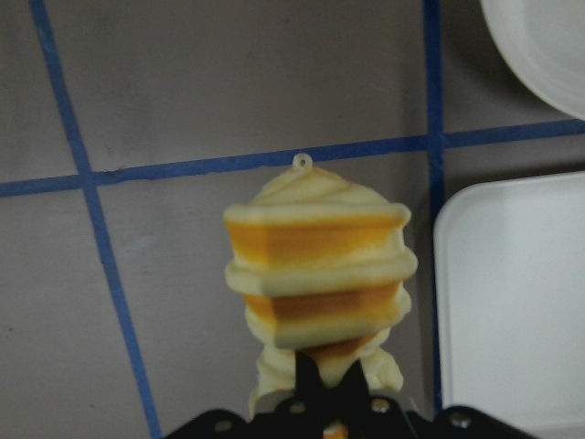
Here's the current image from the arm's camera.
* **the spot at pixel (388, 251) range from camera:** 13 centimetres
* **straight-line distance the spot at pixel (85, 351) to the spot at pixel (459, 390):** 30 centimetres
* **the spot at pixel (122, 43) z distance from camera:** 27 centimetres
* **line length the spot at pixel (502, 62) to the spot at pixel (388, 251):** 20 centimetres
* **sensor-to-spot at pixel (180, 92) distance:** 27 centimetres
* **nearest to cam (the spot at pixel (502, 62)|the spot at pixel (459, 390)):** the spot at pixel (502, 62)
